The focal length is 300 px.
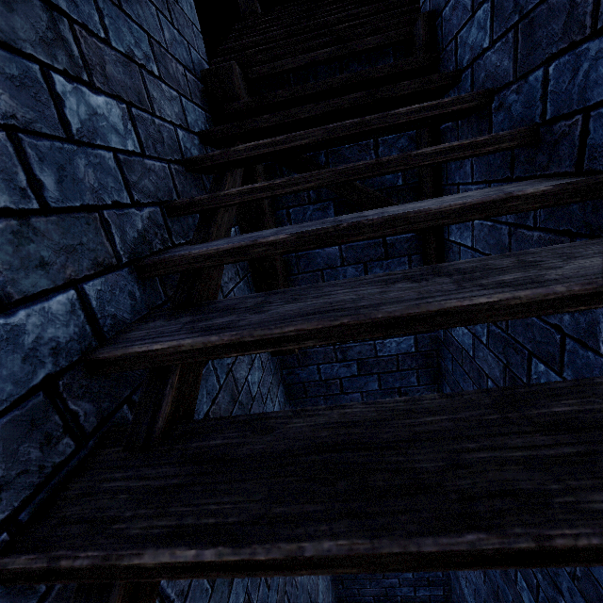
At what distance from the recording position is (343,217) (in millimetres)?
1174

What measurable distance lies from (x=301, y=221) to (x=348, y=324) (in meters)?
1.96

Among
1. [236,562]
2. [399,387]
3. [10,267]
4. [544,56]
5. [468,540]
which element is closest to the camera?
[468,540]

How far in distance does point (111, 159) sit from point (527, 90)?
1539 millimetres

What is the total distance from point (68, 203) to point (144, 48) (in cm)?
101

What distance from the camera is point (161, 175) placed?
132 cm

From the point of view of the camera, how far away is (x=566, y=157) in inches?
39.7

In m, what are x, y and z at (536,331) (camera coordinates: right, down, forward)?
(1.02, 0.13, 1.31)

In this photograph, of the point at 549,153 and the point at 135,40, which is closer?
the point at 549,153

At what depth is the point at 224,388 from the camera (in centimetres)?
163

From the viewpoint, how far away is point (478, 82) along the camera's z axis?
4.81ft

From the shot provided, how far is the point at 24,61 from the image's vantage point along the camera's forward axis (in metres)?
0.76

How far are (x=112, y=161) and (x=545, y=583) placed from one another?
2.77m

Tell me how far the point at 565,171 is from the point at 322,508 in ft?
4.18

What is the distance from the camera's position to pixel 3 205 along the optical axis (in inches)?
25.9

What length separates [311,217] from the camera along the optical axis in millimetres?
2504

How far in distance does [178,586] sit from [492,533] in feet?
3.65

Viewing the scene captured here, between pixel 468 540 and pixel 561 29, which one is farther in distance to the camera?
pixel 561 29

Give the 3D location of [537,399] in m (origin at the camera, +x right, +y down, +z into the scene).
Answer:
(0.51, 0.21, 0.66)

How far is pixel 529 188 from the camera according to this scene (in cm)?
89

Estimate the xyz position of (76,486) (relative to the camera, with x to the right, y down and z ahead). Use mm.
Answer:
(-500, 412, 670)

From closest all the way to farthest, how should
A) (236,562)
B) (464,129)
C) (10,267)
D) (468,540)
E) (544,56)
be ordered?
(468,540) → (236,562) → (10,267) → (544,56) → (464,129)

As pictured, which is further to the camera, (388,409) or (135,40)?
(135,40)
